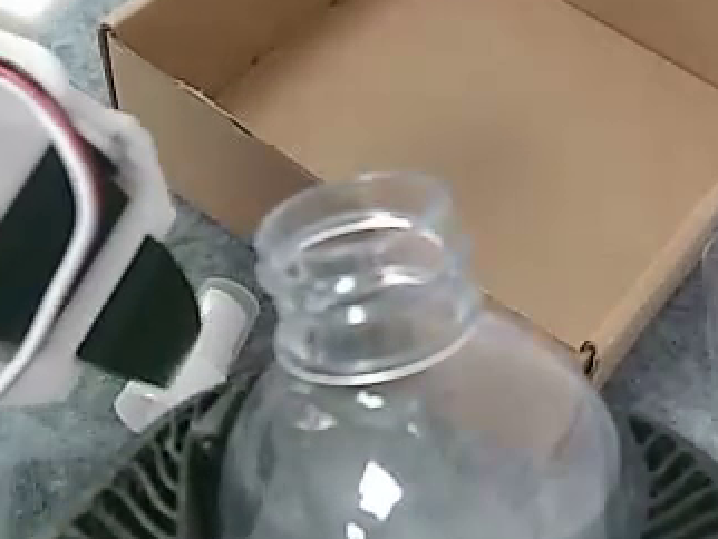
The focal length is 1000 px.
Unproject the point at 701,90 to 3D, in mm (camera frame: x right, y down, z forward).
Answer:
(120, -63, 347)

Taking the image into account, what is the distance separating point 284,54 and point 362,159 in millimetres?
52

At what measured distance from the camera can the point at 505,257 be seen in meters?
0.30

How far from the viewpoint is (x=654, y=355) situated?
27.2 cm

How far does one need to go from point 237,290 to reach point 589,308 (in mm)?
103

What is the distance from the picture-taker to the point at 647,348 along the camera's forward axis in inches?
10.75

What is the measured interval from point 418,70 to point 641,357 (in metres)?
0.13

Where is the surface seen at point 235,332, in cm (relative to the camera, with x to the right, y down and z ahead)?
(-3.3, 1.7, 27.3)

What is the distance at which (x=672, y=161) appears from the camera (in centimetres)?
32.8

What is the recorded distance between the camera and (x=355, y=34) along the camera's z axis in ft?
1.16

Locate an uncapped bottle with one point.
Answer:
(371, 288)

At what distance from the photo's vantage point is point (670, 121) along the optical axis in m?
0.34

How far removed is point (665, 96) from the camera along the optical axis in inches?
13.58

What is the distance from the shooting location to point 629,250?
30.7 centimetres

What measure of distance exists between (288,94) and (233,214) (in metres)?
0.06
